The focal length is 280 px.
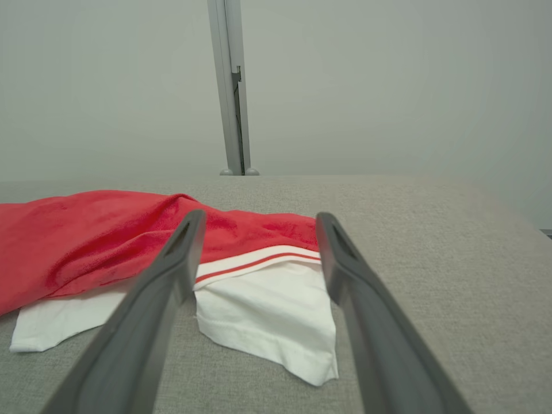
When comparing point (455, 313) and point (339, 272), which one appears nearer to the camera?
point (339, 272)

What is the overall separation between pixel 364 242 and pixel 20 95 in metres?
0.908

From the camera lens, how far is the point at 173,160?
2.478ft

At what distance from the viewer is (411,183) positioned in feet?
1.439

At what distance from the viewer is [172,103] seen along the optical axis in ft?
2.222

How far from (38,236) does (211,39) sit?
0.530 meters

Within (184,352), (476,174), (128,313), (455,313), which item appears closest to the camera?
(128,313)

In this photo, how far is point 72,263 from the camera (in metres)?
0.238

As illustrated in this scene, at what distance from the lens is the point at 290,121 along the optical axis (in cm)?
69.2

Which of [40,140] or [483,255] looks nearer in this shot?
[483,255]

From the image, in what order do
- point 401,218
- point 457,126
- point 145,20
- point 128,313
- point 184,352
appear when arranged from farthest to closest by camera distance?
point 457,126 > point 145,20 > point 401,218 > point 184,352 > point 128,313

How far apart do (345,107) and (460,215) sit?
1.312 feet

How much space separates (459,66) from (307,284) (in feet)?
2.122

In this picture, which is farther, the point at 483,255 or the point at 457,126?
the point at 457,126

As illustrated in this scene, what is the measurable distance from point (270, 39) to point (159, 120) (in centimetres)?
33.3

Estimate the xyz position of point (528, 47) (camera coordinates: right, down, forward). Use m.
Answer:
(0.530, -0.335, 0.579)

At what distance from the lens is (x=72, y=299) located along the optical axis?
0.240 metres

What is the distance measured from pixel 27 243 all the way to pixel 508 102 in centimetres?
90.3

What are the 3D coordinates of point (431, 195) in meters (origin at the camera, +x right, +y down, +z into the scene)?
(0.220, -0.017, 0.405)

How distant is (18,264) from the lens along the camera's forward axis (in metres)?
0.239

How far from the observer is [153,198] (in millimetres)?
301

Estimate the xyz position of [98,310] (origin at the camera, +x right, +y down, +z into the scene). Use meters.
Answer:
(-0.153, 0.088, 0.232)

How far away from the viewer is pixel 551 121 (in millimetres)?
653
